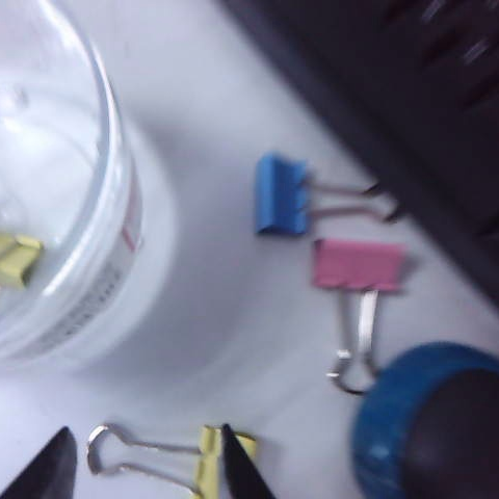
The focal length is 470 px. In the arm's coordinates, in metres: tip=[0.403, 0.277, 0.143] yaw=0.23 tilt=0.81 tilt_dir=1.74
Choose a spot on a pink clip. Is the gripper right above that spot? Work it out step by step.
Pink clip: pixel (359, 265)
Where the gripper would land: (157, 411)
Error right in the picture ≈ 0.063 m
Error up in the picture ≈ 0.047 m
Picture right, in the arm's axes = (cos(yaw), sin(yaw)) = (cos(0.23), sin(0.23)) = (0.974, 0.228)
Picture up, in the arm's axes = (-sin(yaw), cos(yaw)) = (-0.228, 0.974)
Move = error right × picture right + error up × picture up = 0.063 × (0.974, 0.228) + 0.047 × (-0.228, 0.974) = (0.051, 0.060) m
Target = tip + move = (0.403, 0.277) + (0.051, 0.060) = (0.454, 0.337) m
Distance to move = √(0.051² + 0.060²) = 0.079 m
Lined up (within 0.02 m)? 0.079 ≥ 0.02, so no
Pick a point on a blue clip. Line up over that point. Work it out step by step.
Blue clip: pixel (283, 194)
Where the gripper would land: (157, 411)
Error right in the picture ≈ 0.039 m
Error up in the picture ≈ 0.069 m
Picture right, in the arm's axes = (cos(yaw), sin(yaw)) = (cos(0.23), sin(0.23)) = (0.974, 0.228)
Picture up, in the arm's axes = (-sin(yaw), cos(yaw)) = (-0.228, 0.974)
Move = error right × picture right + error up × picture up = 0.039 × (0.974, 0.228) + 0.069 × (-0.228, 0.974) = (0.022, 0.076) m
Target = tip + move = (0.403, 0.277) + (0.022, 0.076) = (0.425, 0.353) m
Distance to move = √(0.022² + 0.076²) = 0.079 m
Lined up to begin with (within 0.02 m)? 0.079 ≥ 0.02, so no
